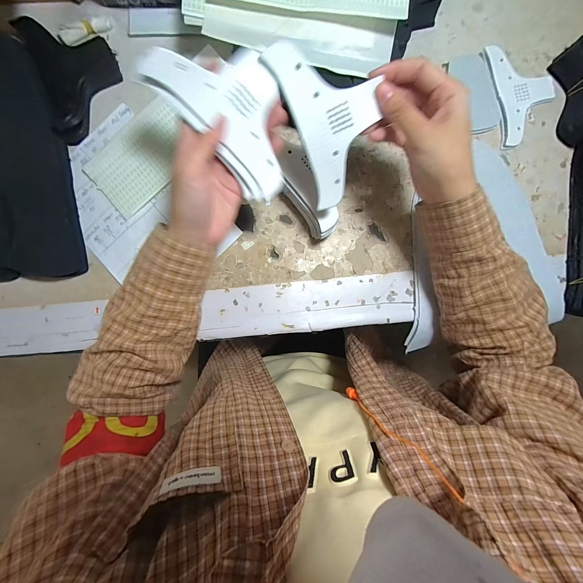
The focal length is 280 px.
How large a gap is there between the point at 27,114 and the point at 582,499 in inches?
23.98

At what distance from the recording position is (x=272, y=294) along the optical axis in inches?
13.15

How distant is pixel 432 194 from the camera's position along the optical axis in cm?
25.3

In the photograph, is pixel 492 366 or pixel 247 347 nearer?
pixel 492 366

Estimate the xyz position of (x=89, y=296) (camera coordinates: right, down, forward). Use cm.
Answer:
(-24.4, 0.6, 33.4)

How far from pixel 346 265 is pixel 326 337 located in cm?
26.5

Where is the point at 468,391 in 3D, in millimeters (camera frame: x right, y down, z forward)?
(190, 107, 297)

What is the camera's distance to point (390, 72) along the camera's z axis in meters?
0.231

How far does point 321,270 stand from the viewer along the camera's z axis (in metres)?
0.340

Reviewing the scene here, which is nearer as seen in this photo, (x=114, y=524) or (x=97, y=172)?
(x=114, y=524)

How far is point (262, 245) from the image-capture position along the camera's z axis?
338 millimetres

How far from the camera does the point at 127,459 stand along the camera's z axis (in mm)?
230

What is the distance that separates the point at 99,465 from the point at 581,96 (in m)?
0.640

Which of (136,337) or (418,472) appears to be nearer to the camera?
(418,472)

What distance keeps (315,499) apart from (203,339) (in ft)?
0.678

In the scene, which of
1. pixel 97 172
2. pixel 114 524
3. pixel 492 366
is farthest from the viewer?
pixel 97 172

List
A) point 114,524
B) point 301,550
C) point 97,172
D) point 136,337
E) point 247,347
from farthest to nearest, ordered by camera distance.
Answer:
point 247,347, point 97,172, point 136,337, point 114,524, point 301,550

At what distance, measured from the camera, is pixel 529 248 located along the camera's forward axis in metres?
0.354

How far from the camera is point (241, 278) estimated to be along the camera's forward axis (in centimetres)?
33.5

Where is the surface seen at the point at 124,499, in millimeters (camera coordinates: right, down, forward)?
(-120, 149, 199)

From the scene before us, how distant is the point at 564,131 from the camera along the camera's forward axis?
35.4 cm

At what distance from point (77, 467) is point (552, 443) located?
14.39 inches

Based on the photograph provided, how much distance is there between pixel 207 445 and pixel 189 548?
0.061 metres
